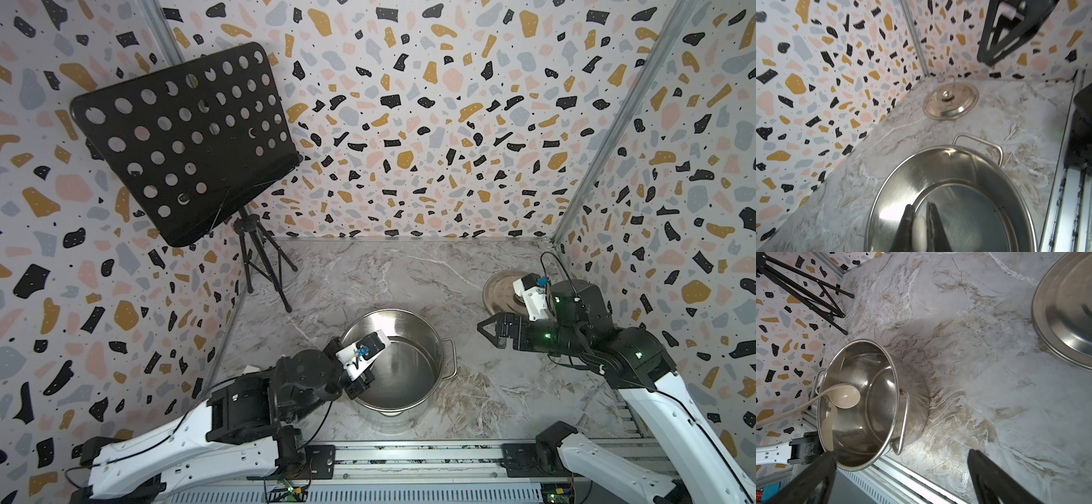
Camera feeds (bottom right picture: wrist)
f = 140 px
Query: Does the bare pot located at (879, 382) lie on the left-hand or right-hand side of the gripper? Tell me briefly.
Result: Left!
